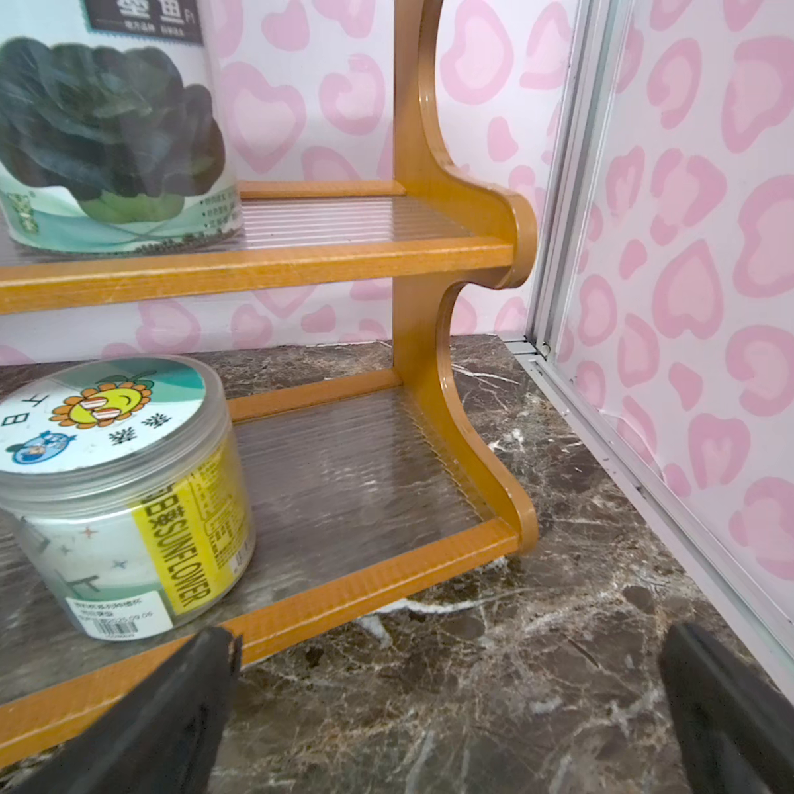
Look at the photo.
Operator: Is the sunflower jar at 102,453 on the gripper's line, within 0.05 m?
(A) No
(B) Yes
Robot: (A)
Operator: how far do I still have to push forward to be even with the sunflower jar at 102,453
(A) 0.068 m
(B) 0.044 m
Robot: (A)
